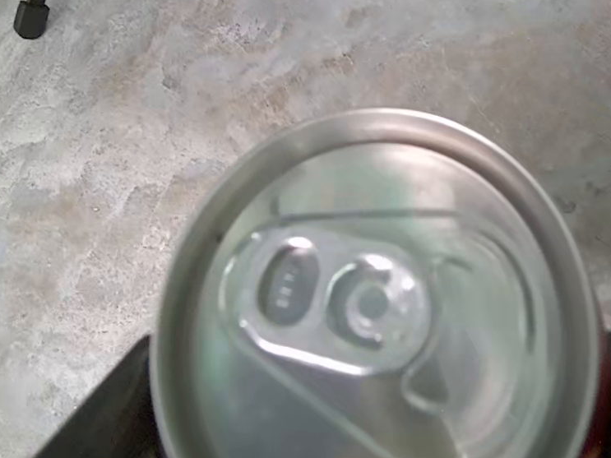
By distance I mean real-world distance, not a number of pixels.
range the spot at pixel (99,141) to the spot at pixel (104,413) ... 27 centimetres
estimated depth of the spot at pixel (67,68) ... 35 centimetres
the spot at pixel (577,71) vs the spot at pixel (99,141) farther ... the spot at pixel (99,141)
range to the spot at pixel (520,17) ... 27 centimetres
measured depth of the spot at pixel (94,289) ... 30 centimetres
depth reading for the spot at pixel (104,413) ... 8 centimetres
